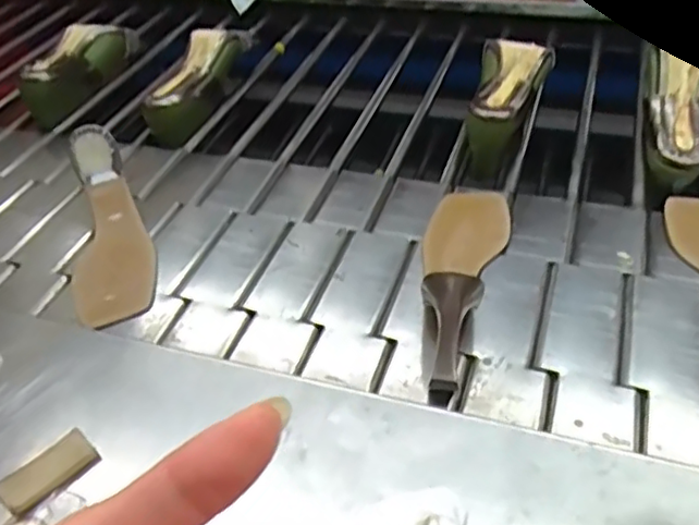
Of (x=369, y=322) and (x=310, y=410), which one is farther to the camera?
(x=369, y=322)

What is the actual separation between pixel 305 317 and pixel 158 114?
39.5 centimetres

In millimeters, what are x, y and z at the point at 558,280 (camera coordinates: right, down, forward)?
(186, 16, 589)

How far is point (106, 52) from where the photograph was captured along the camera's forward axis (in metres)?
0.998

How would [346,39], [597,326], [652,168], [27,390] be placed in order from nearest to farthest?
1. [27,390]
2. [597,326]
3. [652,168]
4. [346,39]

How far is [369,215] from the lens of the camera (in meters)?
0.686

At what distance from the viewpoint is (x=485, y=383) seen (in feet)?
1.664

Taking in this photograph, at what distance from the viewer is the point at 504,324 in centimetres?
55.7

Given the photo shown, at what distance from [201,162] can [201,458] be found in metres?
0.678

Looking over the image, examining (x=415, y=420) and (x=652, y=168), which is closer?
(x=415, y=420)

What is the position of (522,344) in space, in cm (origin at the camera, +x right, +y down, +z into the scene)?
(14.1, 6.7, 53.9)

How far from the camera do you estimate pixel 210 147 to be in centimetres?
82.2

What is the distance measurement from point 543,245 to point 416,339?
6.63 inches

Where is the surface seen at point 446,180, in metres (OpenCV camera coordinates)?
(0.106, -0.089, 0.716)

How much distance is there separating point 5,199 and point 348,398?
0.533m

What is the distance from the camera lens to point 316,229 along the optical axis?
67.5 centimetres

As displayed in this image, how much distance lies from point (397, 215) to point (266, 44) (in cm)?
49.9

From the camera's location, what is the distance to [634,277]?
58.3 cm

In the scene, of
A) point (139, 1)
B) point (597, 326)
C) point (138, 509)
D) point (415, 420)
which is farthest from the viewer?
point (139, 1)

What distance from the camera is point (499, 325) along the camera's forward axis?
55.5cm

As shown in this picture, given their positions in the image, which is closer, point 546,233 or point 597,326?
point 597,326

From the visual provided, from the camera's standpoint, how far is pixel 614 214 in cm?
64.5

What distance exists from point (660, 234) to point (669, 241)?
0.034 ft
